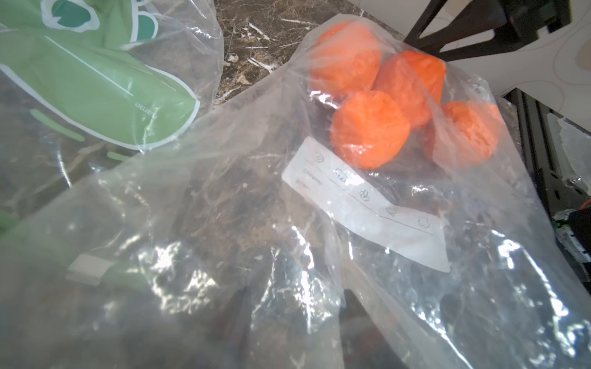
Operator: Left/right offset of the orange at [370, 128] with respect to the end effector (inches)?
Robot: right 2.7
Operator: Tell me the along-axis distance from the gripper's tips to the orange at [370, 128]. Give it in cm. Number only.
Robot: 12.1
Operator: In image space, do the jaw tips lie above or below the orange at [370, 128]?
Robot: below
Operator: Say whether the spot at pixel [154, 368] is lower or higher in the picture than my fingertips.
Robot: lower
